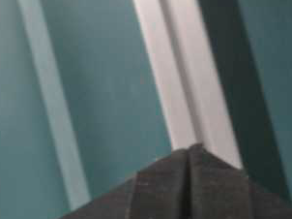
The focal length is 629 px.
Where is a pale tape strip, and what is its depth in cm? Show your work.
Location: (40, 58)
Edge pixels: (33, 62), (55, 56)
Span in pixels = √((55 - 33)² + (62 - 56)²) = 23 px
True span ≈ 1.4 cm
Distance = focal length × true span / span in pixels = 629 × 1.4 / 23 = 38.3 cm
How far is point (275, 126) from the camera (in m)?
0.35
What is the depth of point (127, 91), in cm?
36.0
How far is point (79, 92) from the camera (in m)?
0.36
